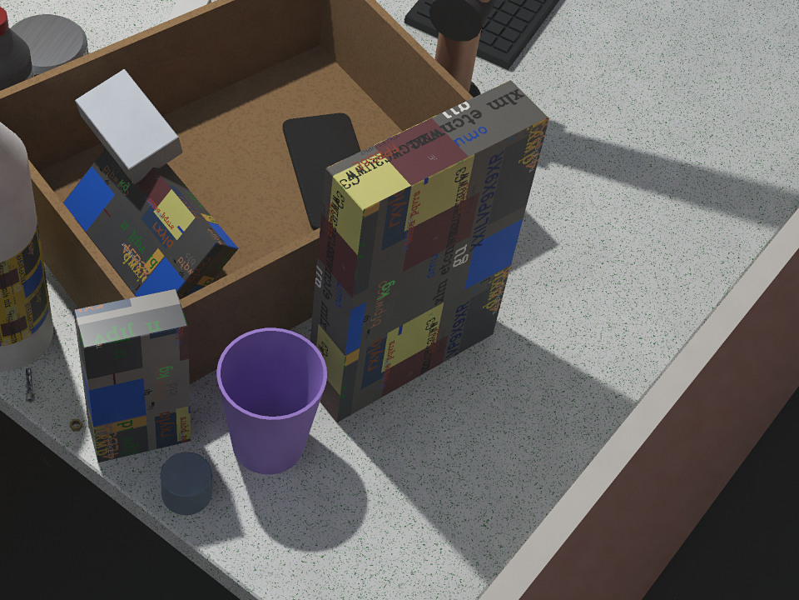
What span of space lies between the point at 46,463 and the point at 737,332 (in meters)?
1.171

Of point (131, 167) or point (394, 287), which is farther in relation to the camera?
point (131, 167)

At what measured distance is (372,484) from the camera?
4.235 feet

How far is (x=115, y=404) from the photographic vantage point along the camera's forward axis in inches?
47.72

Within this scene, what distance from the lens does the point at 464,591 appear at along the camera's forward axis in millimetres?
1239

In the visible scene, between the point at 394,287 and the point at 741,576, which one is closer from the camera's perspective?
the point at 394,287

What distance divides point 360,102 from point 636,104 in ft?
0.988

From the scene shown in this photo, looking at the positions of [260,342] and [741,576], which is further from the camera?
[741,576]

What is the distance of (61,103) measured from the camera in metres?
1.410

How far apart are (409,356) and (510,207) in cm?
17.5

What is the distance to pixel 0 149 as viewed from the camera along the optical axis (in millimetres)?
1136

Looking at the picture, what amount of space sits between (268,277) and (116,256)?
0.552 feet

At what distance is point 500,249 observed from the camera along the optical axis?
1.278 m

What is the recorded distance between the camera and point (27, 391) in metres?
1.306

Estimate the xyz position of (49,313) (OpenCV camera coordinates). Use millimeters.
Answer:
(-314, 12, 1324)

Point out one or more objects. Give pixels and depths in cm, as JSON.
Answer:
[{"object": "box", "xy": [135, 373], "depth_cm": 118.6}]

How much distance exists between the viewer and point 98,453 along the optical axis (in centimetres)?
126.4

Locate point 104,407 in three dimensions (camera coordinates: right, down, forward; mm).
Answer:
(-242, 88, 1211)
